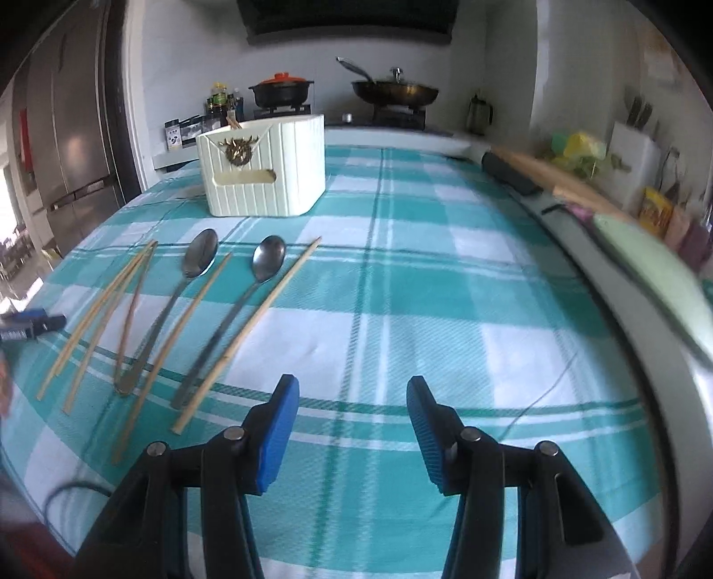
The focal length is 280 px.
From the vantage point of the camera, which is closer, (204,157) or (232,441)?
(232,441)

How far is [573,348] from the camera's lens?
0.180 m

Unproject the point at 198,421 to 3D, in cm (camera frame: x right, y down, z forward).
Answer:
(-9.5, 7.0, 14.1)

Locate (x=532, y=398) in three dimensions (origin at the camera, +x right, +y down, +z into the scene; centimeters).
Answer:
(12.5, 6.3, 15.2)

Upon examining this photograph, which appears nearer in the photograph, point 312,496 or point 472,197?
point 312,496

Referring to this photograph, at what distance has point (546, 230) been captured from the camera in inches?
13.29

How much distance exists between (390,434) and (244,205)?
328 mm

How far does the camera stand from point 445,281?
9.55 inches

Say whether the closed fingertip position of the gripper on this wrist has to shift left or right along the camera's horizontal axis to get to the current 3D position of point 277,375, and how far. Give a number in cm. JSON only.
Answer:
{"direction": "left", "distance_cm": 4.9}

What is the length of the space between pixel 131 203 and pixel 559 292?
821mm

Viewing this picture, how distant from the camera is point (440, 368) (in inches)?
6.89

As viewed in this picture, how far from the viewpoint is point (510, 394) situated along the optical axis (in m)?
0.156

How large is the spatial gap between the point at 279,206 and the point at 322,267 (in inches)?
5.29

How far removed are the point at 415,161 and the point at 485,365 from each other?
1.860 feet

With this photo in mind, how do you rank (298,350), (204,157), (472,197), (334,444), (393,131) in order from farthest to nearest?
(393,131), (472,197), (204,157), (298,350), (334,444)

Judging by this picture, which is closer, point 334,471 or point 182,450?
point 182,450

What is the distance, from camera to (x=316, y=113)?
3.397ft

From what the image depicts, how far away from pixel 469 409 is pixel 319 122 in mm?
374

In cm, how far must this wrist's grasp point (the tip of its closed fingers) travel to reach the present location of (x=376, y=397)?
3.8

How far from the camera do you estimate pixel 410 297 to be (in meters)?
0.227

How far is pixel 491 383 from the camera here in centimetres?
16.4

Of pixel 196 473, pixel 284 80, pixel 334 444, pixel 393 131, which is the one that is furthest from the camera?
pixel 284 80

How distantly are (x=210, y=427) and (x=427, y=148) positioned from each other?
0.776m

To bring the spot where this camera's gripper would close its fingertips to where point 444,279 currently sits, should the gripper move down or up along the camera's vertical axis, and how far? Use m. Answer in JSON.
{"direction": "up", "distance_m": 0.063}

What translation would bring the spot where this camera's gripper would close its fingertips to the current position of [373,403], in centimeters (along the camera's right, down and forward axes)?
(1.2, 2.1, 2.8)

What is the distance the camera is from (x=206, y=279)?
24.1 centimetres

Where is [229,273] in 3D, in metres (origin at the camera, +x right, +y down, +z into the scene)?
(-0.120, -0.034, 0.249)
